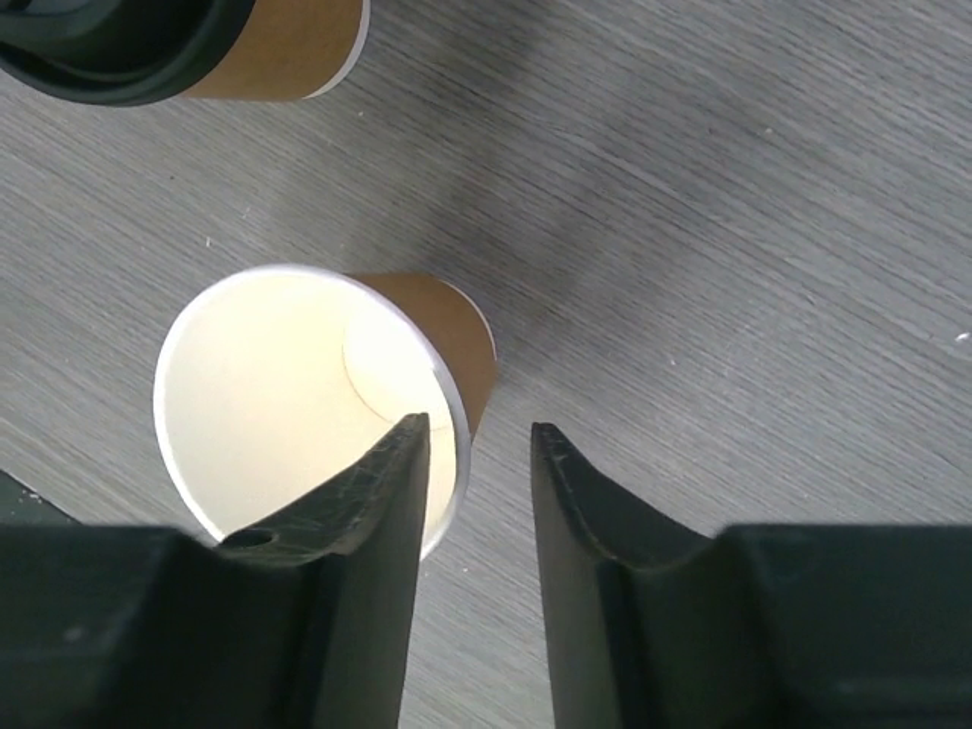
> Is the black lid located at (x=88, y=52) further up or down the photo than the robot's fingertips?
Up.
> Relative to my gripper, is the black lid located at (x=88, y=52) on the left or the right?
Left.
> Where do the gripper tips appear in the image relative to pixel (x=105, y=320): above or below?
Below.
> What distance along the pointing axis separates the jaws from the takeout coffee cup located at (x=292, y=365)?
Roughly 4.3 centimetres.
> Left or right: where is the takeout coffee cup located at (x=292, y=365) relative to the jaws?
Left.
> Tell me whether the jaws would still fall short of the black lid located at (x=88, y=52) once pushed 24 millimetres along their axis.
Yes.
